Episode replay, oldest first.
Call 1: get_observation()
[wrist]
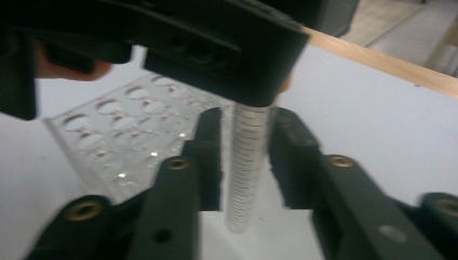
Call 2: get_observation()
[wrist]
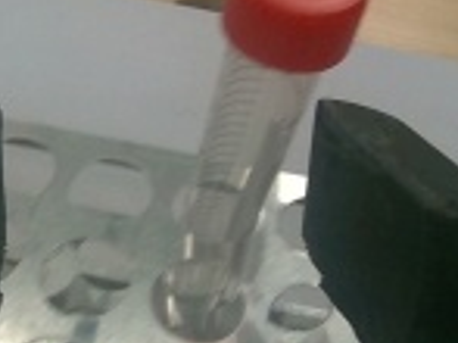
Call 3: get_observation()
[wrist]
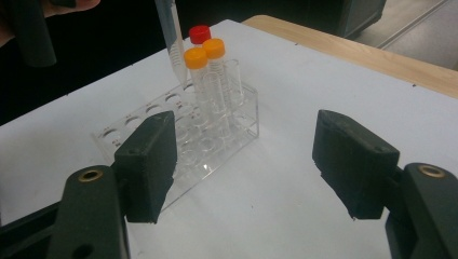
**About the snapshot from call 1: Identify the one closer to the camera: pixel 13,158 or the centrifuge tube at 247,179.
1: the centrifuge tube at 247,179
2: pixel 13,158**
1

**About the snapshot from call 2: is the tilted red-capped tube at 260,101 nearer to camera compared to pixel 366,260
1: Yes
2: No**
2

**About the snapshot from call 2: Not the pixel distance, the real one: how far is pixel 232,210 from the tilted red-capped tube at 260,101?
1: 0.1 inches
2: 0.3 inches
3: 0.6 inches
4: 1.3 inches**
4

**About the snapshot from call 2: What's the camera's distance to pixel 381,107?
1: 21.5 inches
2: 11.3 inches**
2

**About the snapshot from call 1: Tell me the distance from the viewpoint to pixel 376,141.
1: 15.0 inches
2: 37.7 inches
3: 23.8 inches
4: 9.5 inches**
4

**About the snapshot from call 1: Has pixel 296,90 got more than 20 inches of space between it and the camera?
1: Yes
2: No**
2

